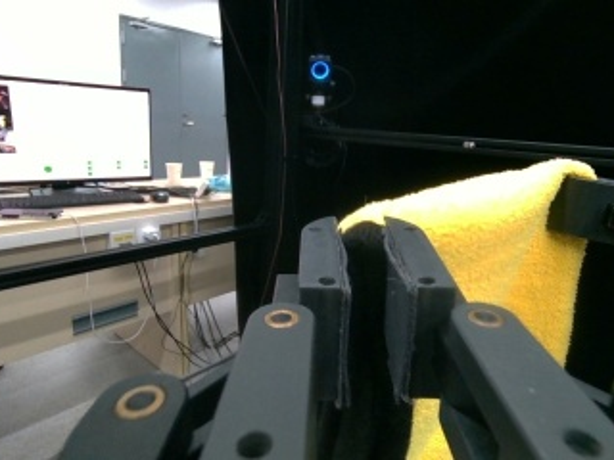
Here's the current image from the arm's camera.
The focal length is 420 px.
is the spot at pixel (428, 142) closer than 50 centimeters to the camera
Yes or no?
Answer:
No.
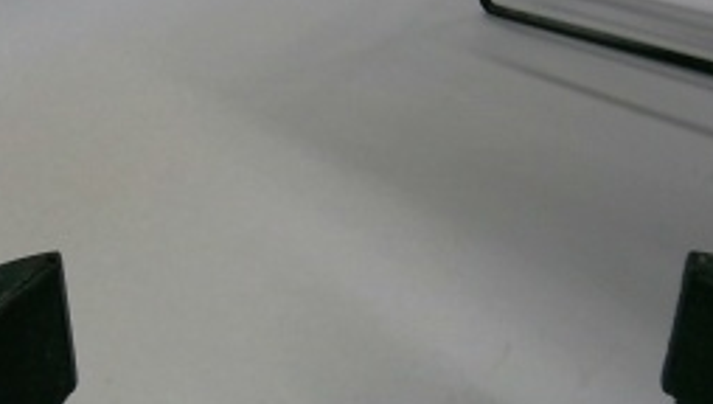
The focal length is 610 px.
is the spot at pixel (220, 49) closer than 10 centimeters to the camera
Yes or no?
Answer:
No.
